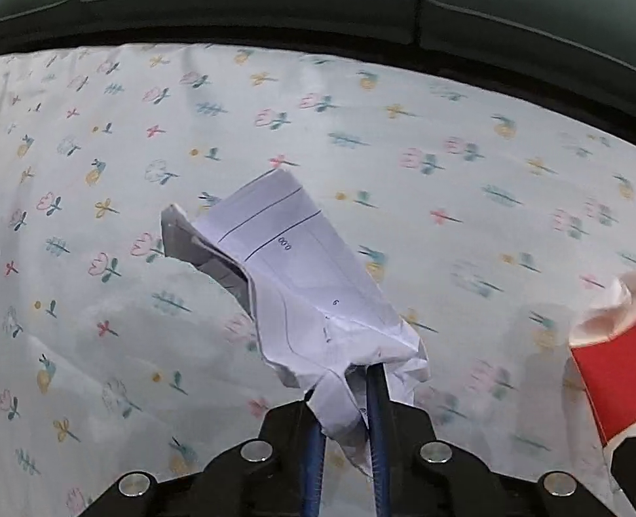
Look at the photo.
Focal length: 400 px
* **the spot at pixel 437,47 distance to camera (inches):** 25
* **closer: the spot at pixel 497,162 or the spot at pixel 200,11:** spot at pixel 497,162
* **the spot at pixel 373,198 distance to camera (inches):** 9
* **the spot at pixel 126,263 camera range (inches):** 8
